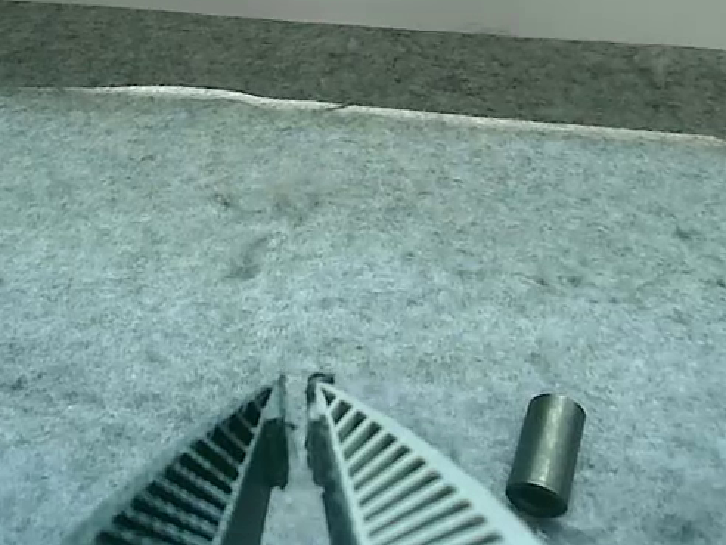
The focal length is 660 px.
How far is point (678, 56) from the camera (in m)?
0.39
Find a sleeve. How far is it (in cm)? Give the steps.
Position in the image: (546, 454)
Endpoints: (532, 516), (562, 396)
Size in pixels = sqrt((562 - 532)^2 + (516 - 396)^2) = 124 px
Real size ≈ 3.9 cm
Depth = focal length * real size / size in pixels = 660 * 3.9 / 124 = 20.8 cm
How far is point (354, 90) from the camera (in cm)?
36.7
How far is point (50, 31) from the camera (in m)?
0.41
